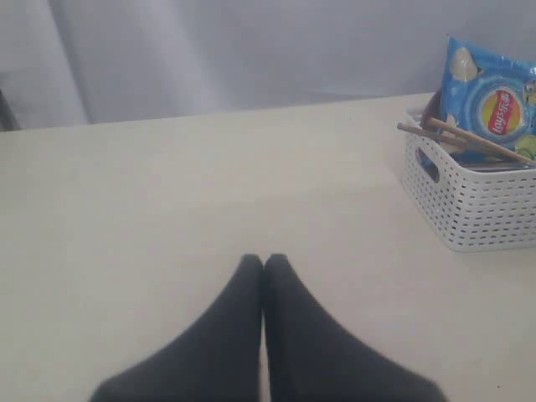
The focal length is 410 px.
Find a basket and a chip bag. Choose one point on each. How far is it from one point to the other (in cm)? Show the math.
Basket: pixel (477, 211), depth ≈ 35.8 cm
Chip bag: pixel (488, 90), depth ≈ 37.4 cm
Offset across the image ≈ 11.0 cm
Depth offset = 37.4 − 35.8 = 1.6 cm
Distance = √(offset across the image² + depth offset²) = √(11.0² + 1.6²) = 11.1 cm
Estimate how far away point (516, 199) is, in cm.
35.3
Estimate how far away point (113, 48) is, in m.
0.673
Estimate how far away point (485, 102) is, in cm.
37.7
